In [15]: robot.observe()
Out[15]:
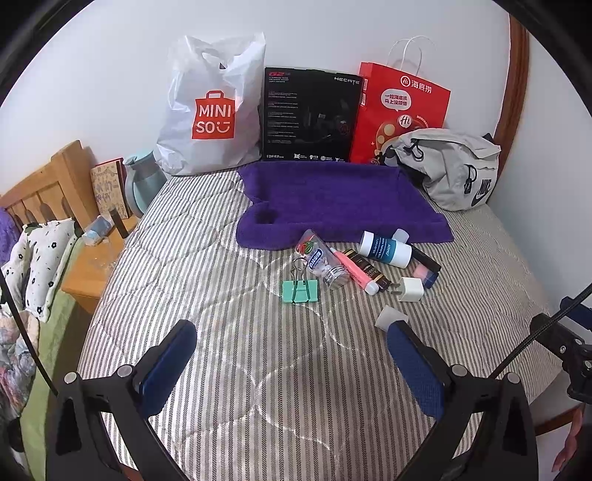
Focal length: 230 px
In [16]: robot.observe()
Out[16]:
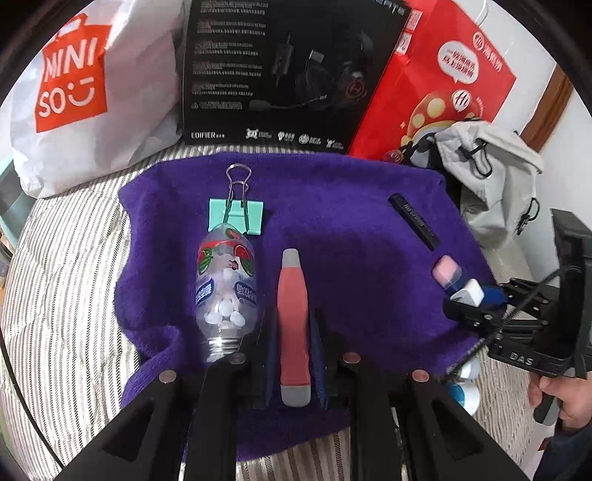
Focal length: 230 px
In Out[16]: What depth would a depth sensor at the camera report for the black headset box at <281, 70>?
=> About 17.1 centimetres.
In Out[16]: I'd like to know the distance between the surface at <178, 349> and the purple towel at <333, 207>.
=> Best guess: 17.9 centimetres.
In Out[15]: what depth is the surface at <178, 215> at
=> Depth: 37.5 centimetres.
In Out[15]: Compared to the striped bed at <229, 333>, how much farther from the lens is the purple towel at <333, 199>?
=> Roughly 17.5 centimetres farther from the camera.
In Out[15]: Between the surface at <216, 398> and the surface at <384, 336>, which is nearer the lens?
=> The surface at <216, 398> is closer.
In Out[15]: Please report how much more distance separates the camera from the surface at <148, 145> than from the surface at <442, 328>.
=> Roughly 27.8 centimetres.
